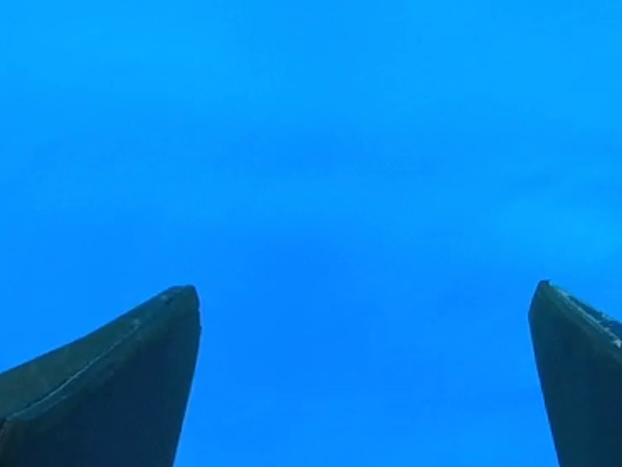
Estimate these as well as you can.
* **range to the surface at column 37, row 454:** 0.080 m
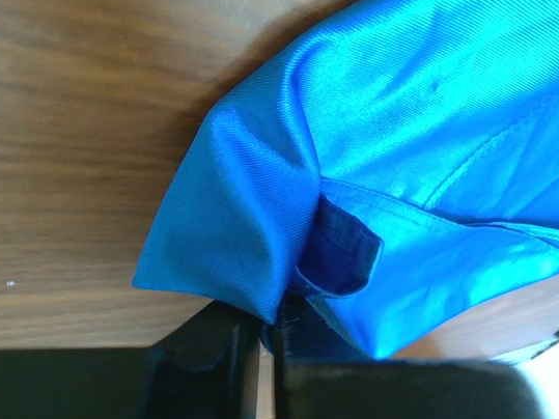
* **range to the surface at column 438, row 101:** 0.126 m
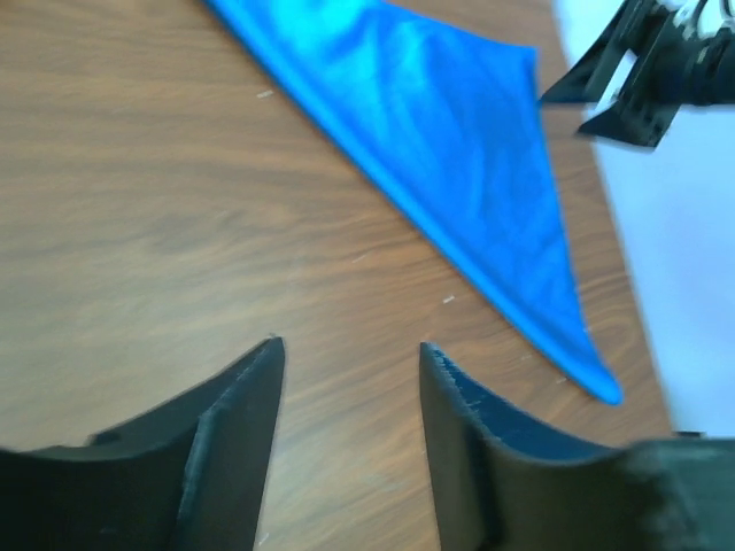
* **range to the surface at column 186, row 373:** 0.290 m
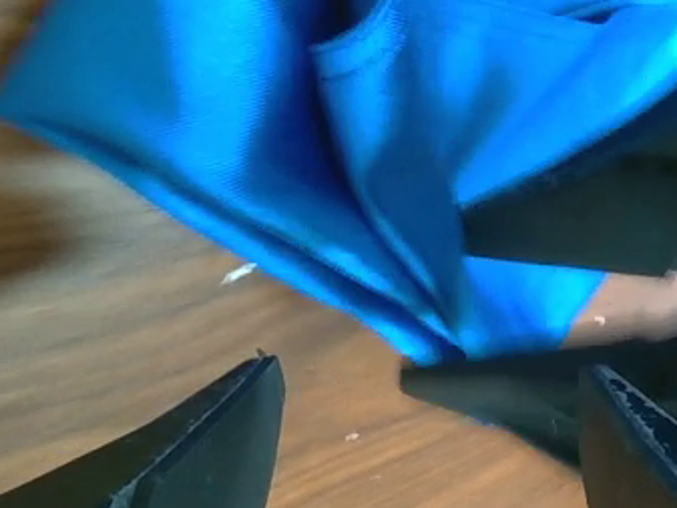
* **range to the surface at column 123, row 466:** 0.097 m
